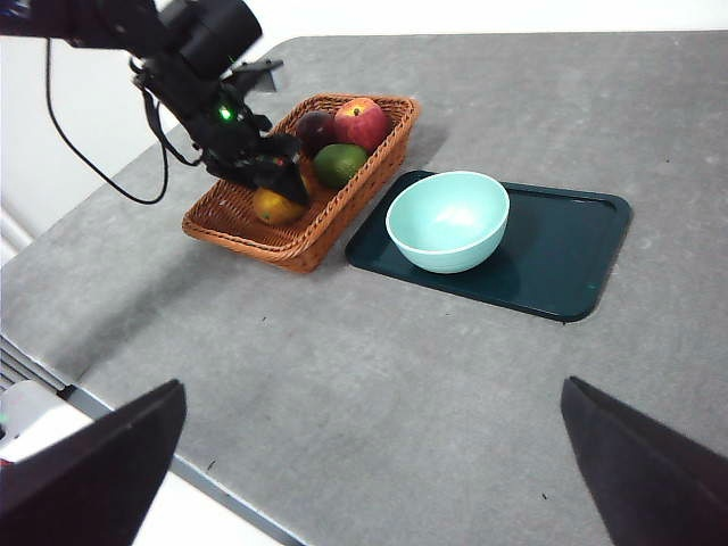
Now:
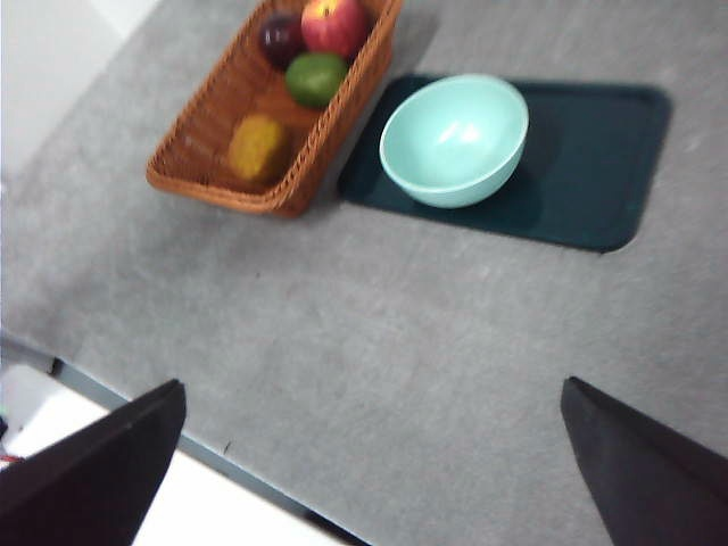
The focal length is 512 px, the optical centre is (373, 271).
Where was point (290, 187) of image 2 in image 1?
[306, 241]
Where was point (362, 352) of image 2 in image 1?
[348, 389]
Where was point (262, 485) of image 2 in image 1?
[238, 502]
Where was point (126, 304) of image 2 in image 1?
[139, 334]
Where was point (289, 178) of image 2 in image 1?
[306, 234]
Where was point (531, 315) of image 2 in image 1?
[501, 368]
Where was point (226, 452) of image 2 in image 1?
[210, 469]
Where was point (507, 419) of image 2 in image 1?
[471, 455]
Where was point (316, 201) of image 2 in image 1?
[325, 262]
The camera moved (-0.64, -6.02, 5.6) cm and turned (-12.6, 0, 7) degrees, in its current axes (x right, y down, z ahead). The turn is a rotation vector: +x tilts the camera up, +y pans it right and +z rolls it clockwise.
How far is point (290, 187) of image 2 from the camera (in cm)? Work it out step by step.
In image 1: (306, 241)
Lens distortion: small
Corrected for the turn = (306, 241) rotated by (12.6, 0, -7) degrees = (293, 134)
Parallax in y = 134 - 187 = -53 px
Pixels from centre = 134 - 271 = -137 px
Depth = (focal length · move down - pixels from centre · move ahead) / parallax = (512 · (-6.02) - (-137) · 5.6) / (-53) = (-3082.24 - (-767.2)) / (-53) = -2315.04 / (-53) = 43.7 cm
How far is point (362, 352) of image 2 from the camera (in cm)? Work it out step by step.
In image 1: (348, 389)
Lens distortion: small
Corrected for the turn = (348, 389) rotated by (12.6, 0, -7) degrees = (356, 277)
Parallax in y = 277 - 352 = -75 px
Pixels from centre = 277 - 271 = 6 px
Depth = (focal length · move down - pixels from centre · move ahead) / parallax = (512 · (-6.02) - 6 · 5.6) / (-75) = (-3082.24 - 33.6) / (-75) = -3115.84 / (-75) = 41.5 cm
